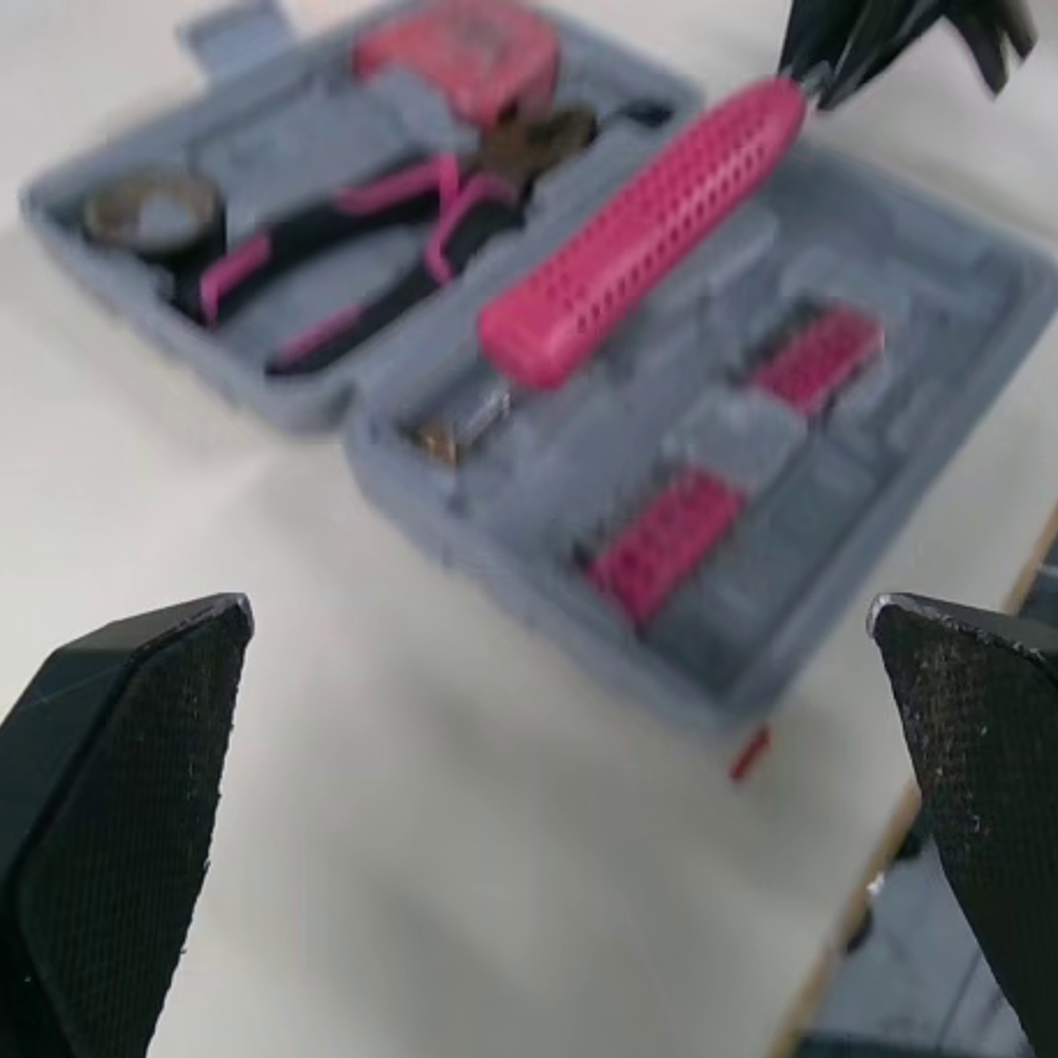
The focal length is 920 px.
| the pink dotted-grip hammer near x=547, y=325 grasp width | 2.2cm. |
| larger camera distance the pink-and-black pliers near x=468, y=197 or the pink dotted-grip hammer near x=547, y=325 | The pink-and-black pliers. |
